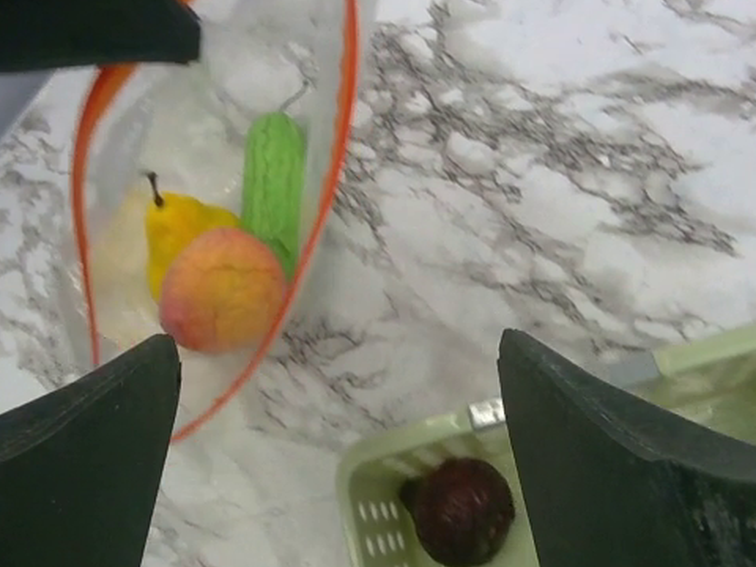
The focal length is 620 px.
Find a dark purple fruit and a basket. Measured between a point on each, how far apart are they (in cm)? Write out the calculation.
Dark purple fruit: at (463, 511), depth ≈ 28.2 cm
Basket: at (374, 515), depth ≈ 28.5 cm
Difference in the image plane ≈ 4.1 cm
Depth difference = 28.5 - 28.2 = 0.3 cm
Straight-line distance = √(difference in the image plane² + depth difference²) = √(4.1² + 0.3²) = 4.1 cm
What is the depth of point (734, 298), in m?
0.33
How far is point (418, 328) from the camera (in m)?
0.37
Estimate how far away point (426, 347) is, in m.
0.37
